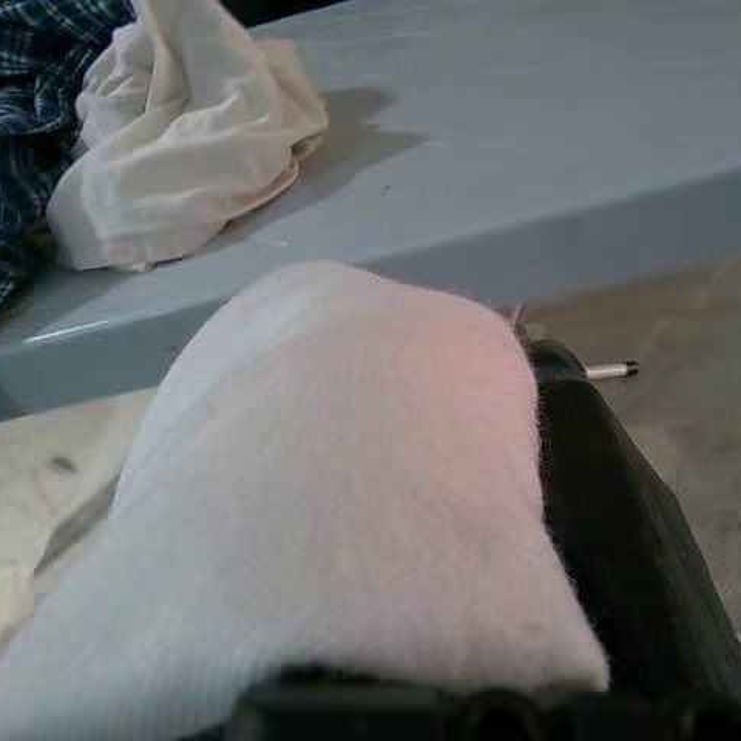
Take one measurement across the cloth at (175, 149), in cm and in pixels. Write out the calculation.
True size ≈ 15.9 cm
Opposite edges: (101, 266), (249, 36)
Apparent size = sqrt((249 - 101)^2 + (266 - 36)^2) = 274 px
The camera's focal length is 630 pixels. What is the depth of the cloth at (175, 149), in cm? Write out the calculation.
Distance from the camera = focal length * true size / apparent size = 630 * 15.9 / 274 = 36.6 cm
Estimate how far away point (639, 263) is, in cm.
28.3
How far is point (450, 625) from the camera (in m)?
0.068
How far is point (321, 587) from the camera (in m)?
0.070
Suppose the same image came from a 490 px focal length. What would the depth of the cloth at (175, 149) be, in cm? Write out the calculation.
Distance from the camera = focal length * true size / apparent size = 490 * 15.9 / 274 = 28.4 cm
